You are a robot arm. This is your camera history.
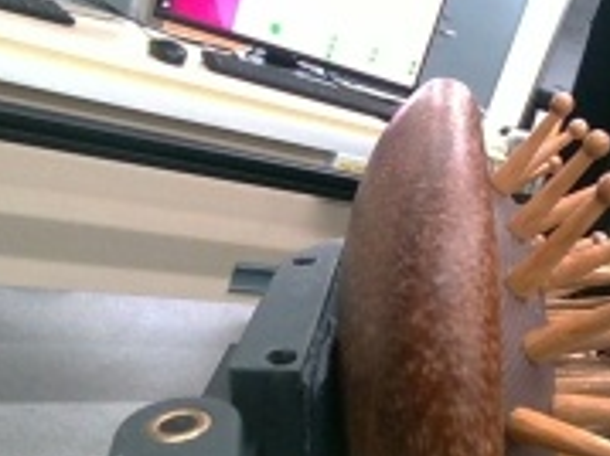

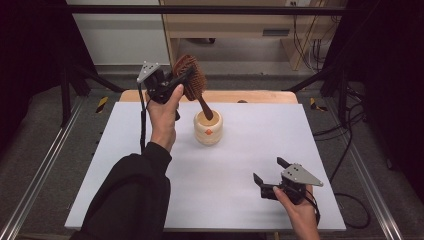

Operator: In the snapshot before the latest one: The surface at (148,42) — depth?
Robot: 1.43m
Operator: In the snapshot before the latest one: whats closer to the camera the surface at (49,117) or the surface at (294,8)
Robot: The surface at (49,117)
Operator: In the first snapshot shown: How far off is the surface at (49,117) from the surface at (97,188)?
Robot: 0.38m
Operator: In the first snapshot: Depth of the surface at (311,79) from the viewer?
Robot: 1.64m
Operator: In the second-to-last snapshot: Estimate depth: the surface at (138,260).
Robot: 1.40m
